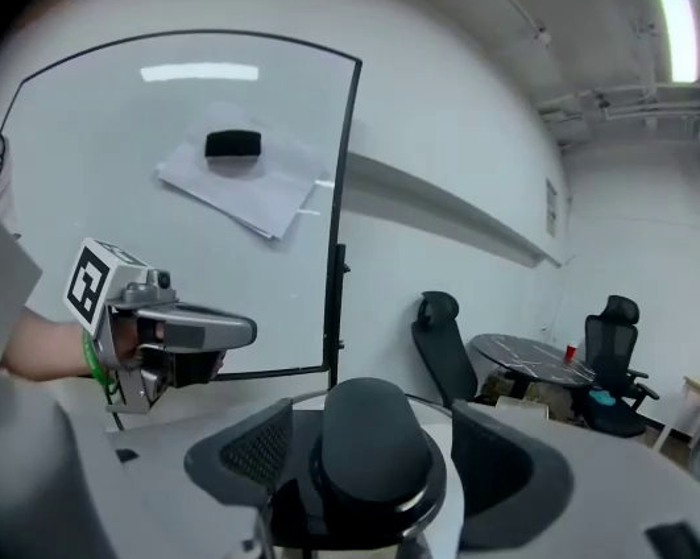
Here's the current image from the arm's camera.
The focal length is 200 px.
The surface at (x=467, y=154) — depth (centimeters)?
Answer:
81.0 cm
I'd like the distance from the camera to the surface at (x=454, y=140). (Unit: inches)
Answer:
30.4 in
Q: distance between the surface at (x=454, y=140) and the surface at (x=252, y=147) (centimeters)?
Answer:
88.0 cm
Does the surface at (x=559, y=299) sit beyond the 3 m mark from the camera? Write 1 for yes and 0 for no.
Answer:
0
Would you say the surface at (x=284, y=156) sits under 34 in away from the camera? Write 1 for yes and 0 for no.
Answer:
1
